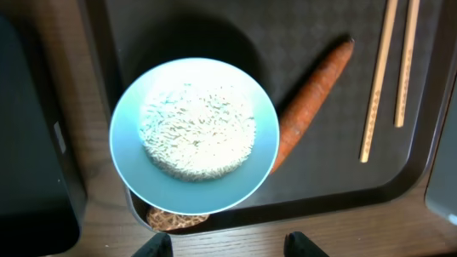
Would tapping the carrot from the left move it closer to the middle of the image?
no
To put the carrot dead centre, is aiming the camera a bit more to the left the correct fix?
no
